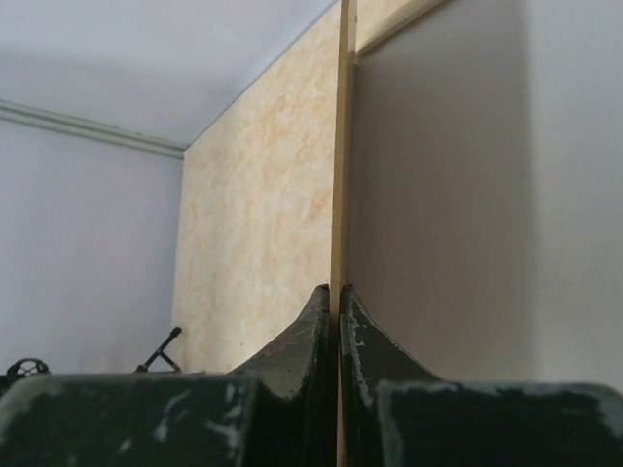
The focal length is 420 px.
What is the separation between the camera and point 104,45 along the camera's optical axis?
67.7cm

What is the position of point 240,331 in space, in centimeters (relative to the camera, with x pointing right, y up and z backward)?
(-10.2, -14.4, -62.8)

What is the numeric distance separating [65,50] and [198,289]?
0.446 m

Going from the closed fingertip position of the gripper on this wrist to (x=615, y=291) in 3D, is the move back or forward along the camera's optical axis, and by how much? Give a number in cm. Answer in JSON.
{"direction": "forward", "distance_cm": 6.7}

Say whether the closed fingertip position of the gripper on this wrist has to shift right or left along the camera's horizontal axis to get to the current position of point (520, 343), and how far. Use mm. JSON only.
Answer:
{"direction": "right", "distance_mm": 123}

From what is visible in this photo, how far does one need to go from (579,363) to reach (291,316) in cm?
33.9

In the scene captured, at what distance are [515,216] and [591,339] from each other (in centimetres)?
9.0

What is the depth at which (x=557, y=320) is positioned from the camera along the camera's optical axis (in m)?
0.240

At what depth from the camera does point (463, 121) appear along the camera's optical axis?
319 millimetres

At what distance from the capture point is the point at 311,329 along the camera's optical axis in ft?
0.329

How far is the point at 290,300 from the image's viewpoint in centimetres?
52.0

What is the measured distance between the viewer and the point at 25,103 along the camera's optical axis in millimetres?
869

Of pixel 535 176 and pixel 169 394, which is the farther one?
pixel 535 176

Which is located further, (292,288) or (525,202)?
(292,288)

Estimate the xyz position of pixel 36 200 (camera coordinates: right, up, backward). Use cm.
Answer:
(-54.7, 6.5, -88.5)

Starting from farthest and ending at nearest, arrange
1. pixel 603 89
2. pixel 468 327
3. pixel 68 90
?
pixel 68 90 → pixel 468 327 → pixel 603 89

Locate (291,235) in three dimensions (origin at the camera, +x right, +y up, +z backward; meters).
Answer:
(-0.024, -0.003, -0.536)

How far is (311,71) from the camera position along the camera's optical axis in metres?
0.547

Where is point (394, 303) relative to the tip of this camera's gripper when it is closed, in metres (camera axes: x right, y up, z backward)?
(0.060, -0.036, -0.196)

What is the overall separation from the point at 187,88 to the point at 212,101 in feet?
0.191

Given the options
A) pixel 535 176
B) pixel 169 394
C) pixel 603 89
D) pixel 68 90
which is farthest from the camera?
pixel 68 90

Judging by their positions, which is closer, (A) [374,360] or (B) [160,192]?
(A) [374,360]

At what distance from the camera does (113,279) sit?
36.68 inches

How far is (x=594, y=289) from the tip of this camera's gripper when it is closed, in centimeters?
17.0

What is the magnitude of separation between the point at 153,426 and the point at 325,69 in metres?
0.531

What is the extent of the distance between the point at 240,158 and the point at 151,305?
449mm

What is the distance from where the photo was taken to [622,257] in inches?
8.45
